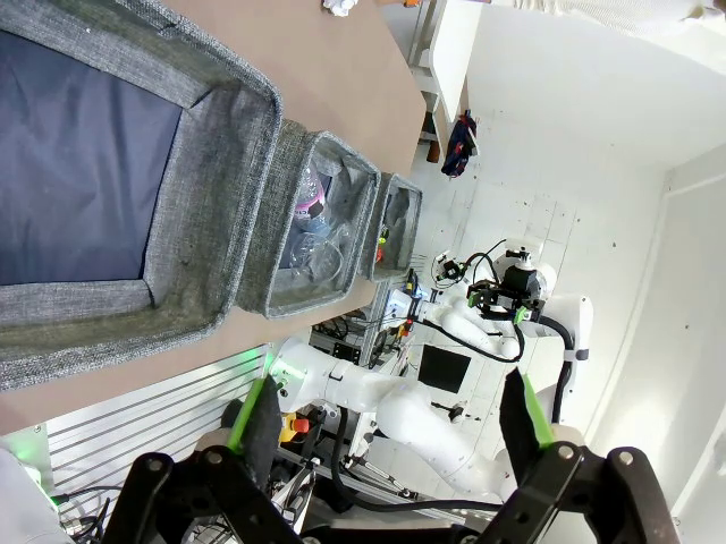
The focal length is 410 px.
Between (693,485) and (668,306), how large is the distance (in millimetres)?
1661

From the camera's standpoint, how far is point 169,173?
13.18 inches

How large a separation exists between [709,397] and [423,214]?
3.04 meters

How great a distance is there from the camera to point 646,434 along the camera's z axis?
8.160 ft

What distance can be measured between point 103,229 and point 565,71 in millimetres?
2962

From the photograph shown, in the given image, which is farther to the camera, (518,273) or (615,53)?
(615,53)

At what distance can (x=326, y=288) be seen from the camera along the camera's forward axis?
2.234 feet

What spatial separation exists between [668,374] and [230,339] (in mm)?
3225

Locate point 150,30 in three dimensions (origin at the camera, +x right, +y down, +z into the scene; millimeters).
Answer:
(-137, -157, 202)

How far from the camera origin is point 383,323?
2.13m

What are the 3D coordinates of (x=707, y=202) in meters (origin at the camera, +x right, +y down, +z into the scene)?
(2.775, -0.615, 2.487)

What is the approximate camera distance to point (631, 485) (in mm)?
75

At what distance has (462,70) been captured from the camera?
4.847ft

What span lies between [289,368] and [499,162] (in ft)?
11.55

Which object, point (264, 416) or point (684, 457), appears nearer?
point (264, 416)

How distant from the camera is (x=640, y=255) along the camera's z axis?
3.46 metres

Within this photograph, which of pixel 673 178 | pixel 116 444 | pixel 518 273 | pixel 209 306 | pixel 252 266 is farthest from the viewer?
pixel 673 178

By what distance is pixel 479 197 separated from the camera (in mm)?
3913

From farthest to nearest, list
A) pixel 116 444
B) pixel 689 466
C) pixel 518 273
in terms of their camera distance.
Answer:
pixel 689 466 > pixel 518 273 > pixel 116 444

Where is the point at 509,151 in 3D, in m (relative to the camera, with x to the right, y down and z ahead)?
(1.431, -1.262, 3.815)

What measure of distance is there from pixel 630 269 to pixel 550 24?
2626mm

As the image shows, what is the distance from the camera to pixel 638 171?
3456 mm

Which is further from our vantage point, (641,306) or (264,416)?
(641,306)
